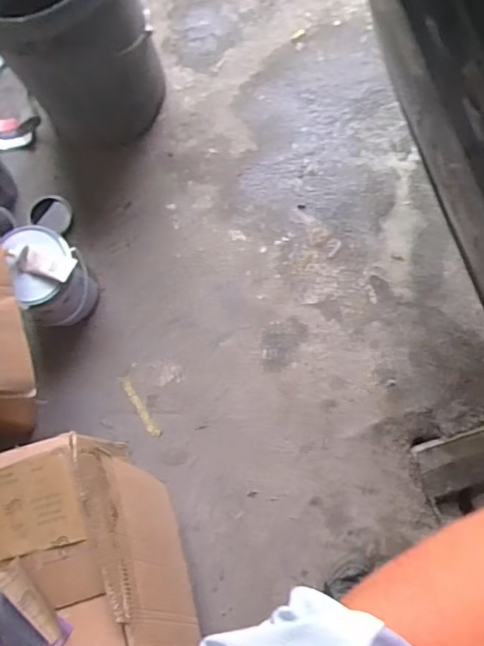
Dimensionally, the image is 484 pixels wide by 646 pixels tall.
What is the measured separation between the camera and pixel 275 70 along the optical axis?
4.544ft

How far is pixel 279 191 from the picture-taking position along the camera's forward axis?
4.290 feet

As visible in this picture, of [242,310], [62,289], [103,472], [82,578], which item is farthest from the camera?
[242,310]

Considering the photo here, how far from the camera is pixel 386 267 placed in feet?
4.040

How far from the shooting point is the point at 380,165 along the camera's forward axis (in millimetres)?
1292

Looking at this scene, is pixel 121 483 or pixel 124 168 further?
pixel 124 168

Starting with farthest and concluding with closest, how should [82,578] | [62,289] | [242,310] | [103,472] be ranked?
[242,310] → [62,289] → [103,472] → [82,578]

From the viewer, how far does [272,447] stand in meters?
1.161

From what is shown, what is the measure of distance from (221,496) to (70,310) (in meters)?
0.478

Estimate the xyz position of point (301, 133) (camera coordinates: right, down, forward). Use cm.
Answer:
(13.1, -39.8, 133.6)

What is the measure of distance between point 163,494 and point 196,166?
71.2 cm

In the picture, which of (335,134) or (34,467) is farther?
(335,134)

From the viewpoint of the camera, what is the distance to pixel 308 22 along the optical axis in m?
1.392

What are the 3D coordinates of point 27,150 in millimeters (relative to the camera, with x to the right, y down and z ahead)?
(-495, -386, 1446)

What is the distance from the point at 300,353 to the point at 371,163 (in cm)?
43.9

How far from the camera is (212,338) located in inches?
49.07

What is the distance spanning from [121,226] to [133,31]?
355 mm

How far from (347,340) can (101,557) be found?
0.656m

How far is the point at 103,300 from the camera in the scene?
50.66 inches

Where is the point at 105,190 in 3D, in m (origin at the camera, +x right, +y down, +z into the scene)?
(-0.292, -0.275, 1.321)

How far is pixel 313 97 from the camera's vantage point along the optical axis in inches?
53.64

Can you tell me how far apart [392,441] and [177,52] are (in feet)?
3.262

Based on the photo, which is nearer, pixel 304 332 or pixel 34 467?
pixel 34 467
